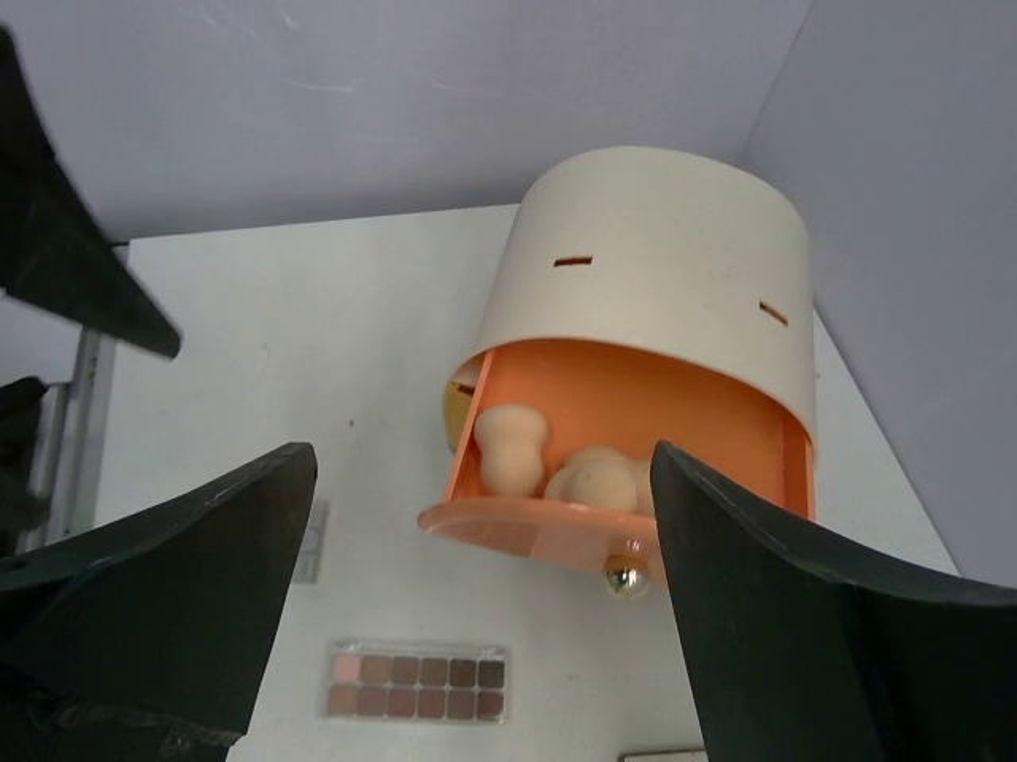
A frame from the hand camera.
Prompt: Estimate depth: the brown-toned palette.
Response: 0.446 meters

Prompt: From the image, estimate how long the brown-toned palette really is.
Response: 0.127 meters

